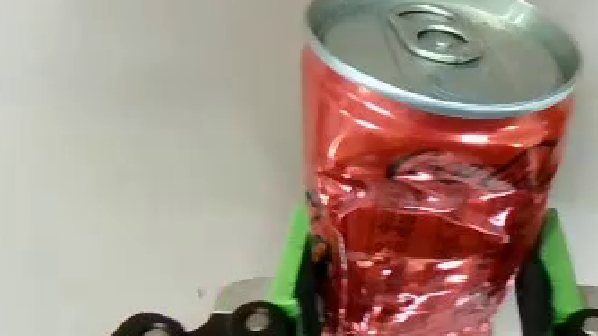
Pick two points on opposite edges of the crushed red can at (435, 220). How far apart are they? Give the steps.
True size ~ 4.4 cm
Edge pixels: (309, 207), (539, 232)
Size in pixels = sqrt((539 - 309)**2 + (232 - 207)**2) = 231 px
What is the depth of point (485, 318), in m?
0.126
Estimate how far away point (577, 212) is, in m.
0.157
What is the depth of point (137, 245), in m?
0.175
